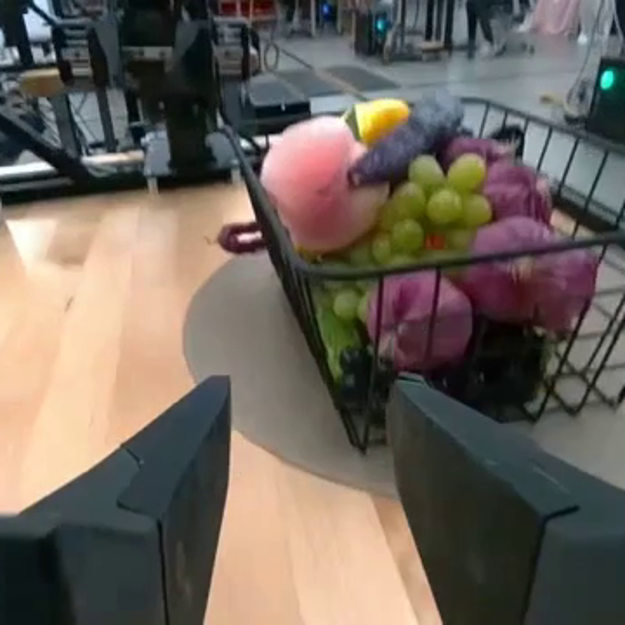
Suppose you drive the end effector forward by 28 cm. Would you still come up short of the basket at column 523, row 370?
No.
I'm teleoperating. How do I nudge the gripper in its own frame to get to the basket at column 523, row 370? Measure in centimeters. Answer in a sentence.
Move the gripper 13.8 cm to the right, 8.5 cm down and 18.7 cm forward.
